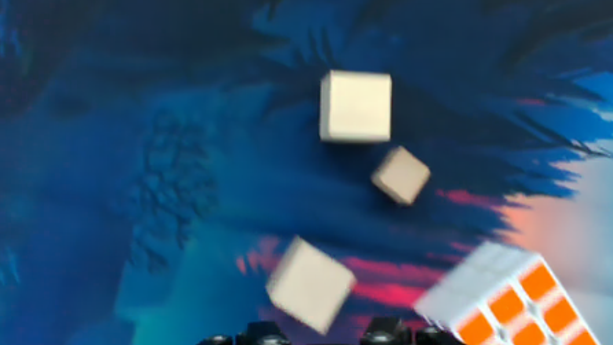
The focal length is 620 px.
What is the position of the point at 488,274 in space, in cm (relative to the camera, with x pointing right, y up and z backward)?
(8.9, -5.0, -30.2)

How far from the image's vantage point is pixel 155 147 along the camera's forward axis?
316 millimetres

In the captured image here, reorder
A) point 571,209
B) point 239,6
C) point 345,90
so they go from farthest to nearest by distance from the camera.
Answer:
point 571,209
point 239,6
point 345,90

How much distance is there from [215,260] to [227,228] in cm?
1.7

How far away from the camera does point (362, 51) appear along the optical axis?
33.2 cm

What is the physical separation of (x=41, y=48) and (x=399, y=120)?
18.4 cm

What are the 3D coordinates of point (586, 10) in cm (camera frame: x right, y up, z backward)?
(16.0, 9.3, -35.0)

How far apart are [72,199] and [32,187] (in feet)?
0.063

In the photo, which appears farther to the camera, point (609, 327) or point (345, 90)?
point (609, 327)

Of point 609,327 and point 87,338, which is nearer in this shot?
point 87,338

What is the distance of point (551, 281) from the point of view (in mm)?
285

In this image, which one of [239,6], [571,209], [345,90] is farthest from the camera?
[571,209]

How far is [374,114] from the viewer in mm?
301

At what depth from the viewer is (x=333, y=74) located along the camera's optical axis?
0.984 ft

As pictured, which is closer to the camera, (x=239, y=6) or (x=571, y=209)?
(x=239, y=6)

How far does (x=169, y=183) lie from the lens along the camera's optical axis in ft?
1.039

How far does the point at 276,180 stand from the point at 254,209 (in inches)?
0.74

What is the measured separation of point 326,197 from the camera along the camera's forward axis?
1.075 feet

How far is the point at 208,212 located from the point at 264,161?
0.039m

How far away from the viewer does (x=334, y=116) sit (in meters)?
0.299

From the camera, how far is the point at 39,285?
30.7cm

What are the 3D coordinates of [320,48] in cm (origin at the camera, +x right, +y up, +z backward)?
(0.8, 6.6, -32.9)

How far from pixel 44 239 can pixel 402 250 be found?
181mm
